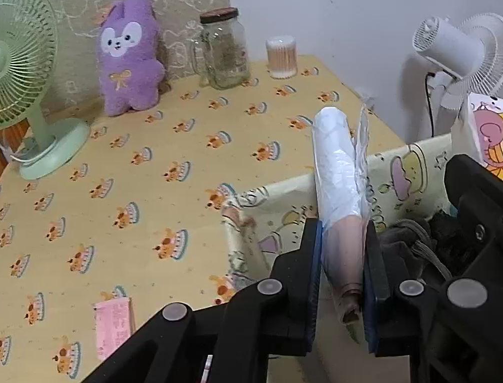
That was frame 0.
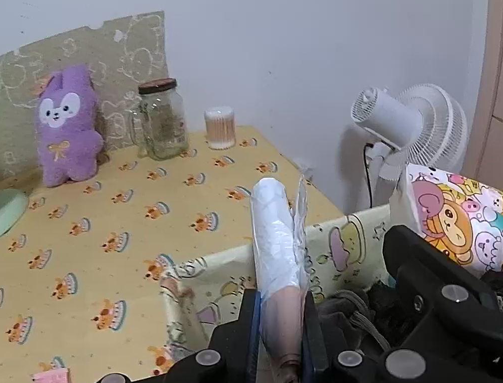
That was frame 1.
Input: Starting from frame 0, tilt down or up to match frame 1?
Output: up
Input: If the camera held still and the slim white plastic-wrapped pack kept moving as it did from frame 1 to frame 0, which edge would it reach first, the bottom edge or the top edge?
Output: the top edge
